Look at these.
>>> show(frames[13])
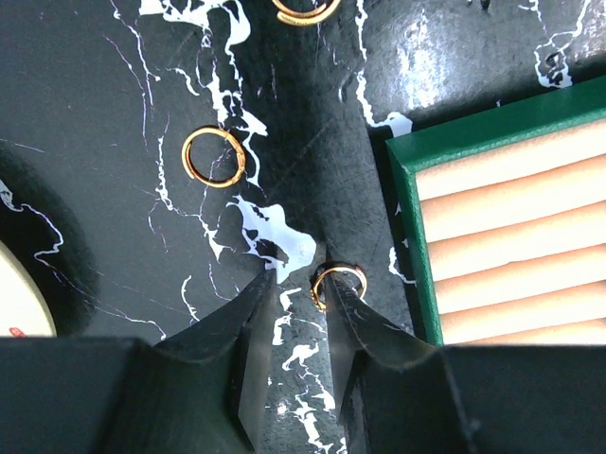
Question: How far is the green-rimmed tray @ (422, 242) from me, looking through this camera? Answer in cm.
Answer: 11.6

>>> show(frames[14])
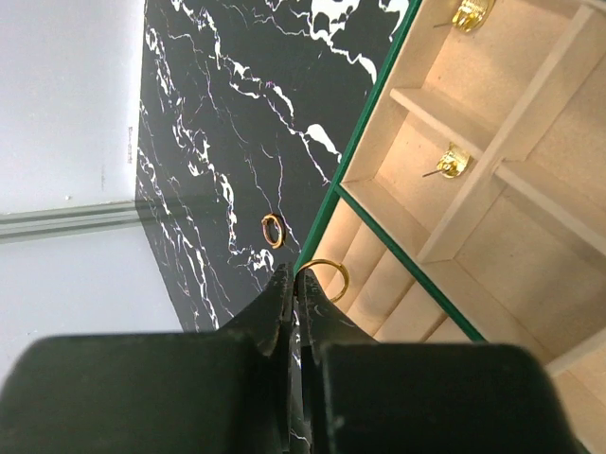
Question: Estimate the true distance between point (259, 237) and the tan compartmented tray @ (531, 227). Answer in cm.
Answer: 18.3

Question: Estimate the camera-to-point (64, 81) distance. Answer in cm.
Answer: 44.4

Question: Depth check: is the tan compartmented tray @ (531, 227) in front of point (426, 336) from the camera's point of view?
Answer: Yes.

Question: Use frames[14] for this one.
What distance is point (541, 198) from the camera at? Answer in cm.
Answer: 9.5

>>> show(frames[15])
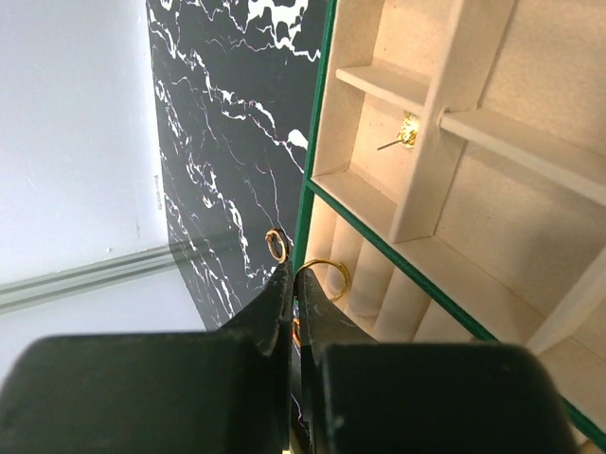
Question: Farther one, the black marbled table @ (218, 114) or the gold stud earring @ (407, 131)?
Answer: black marbled table

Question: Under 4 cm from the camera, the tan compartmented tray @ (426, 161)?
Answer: No.

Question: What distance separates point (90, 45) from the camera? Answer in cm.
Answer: 42.4

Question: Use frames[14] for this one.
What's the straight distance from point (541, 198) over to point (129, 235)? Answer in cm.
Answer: 59.1

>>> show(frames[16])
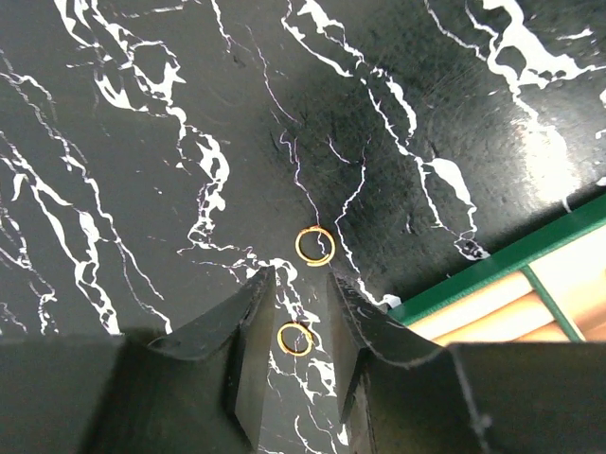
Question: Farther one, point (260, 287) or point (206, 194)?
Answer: point (206, 194)

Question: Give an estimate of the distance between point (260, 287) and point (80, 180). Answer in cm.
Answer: 18.5

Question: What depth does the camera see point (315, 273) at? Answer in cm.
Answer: 20.4

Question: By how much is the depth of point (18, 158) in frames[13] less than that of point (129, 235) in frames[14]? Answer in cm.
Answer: 45.4

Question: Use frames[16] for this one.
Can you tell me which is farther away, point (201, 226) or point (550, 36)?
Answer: point (201, 226)

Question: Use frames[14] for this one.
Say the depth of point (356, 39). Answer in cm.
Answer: 16.3

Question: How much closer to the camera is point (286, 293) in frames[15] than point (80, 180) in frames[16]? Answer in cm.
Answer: 12.5

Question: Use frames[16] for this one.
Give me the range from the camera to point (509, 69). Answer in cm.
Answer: 15.6

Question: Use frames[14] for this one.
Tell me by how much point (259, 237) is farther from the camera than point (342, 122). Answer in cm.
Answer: 8.6

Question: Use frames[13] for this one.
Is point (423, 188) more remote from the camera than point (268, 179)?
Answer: No.

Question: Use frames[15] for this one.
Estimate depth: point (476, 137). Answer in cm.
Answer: 8.7

